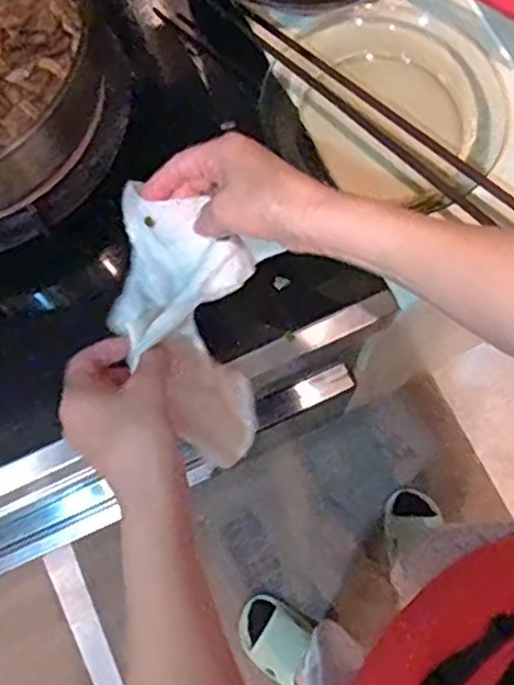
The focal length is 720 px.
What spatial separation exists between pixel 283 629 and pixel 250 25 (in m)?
0.982

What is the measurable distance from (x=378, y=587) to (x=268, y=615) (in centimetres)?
19.0

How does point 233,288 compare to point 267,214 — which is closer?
point 267,214

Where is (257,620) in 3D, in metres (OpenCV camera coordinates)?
(0.003, 0.460, 1.229)

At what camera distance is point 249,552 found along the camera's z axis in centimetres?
124.4

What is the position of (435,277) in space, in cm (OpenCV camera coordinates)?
(10.2, -3.7, 40.1)

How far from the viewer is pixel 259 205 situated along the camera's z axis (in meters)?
0.418

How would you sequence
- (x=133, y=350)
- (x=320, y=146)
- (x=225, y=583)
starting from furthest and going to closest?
(x=225, y=583)
(x=320, y=146)
(x=133, y=350)

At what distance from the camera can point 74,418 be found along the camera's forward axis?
0.439m

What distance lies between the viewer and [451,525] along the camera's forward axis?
1253mm

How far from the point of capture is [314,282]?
0.558 metres

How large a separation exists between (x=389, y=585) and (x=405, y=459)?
0.216 m

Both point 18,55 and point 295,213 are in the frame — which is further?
point 18,55

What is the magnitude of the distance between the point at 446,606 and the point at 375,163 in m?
0.332

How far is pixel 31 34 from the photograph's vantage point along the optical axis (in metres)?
0.503

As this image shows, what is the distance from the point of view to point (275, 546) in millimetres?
1250

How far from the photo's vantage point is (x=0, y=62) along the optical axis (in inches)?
19.38

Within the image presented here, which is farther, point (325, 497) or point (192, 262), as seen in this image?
point (325, 497)

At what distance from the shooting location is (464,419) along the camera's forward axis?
1293 mm

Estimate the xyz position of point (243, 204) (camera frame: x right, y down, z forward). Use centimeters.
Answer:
(-0.8, -8.2, 42.5)

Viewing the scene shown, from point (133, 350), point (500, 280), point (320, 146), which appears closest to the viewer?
point (500, 280)

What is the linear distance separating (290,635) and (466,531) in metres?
0.346

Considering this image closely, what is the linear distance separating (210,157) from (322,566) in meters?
0.957
